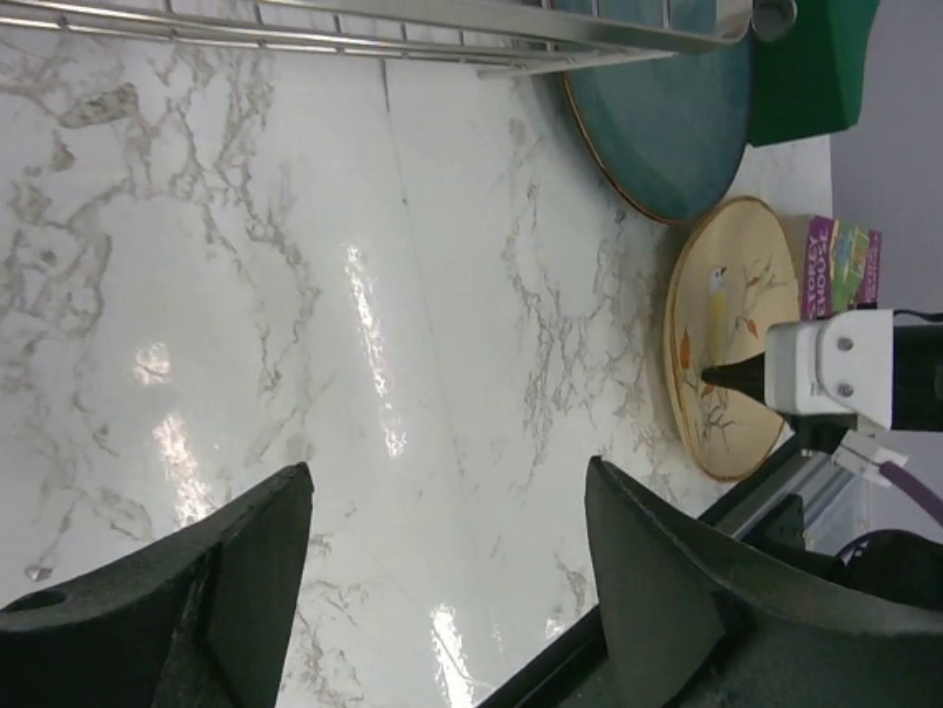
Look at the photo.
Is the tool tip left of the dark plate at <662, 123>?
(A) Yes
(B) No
(A) Yes
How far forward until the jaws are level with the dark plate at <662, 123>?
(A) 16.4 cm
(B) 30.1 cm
(B) 30.1 cm
